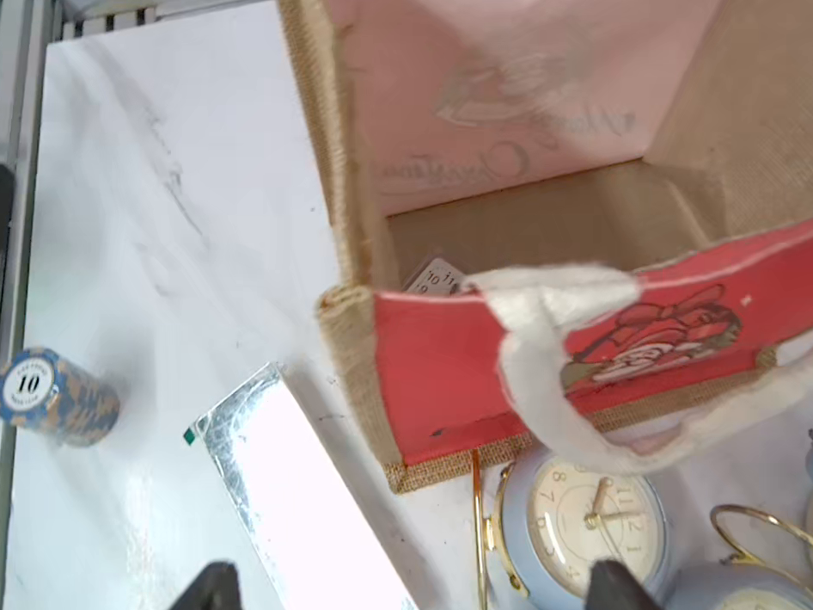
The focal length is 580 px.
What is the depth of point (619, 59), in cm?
34.1
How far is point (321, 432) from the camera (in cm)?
35.9
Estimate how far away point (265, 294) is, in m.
0.402
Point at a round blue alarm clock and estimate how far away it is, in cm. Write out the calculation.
Pixel: (581, 534)
Opposite edges: (502, 564), (656, 493)
Size in the image = √((656 − 502)² + (564 − 493)²) = 170 px
Physical size ≈ 8.5 cm
Depth = focal length × physical size ÷ size in the image = 580 × 8.5 ÷ 170 = 29.0 cm
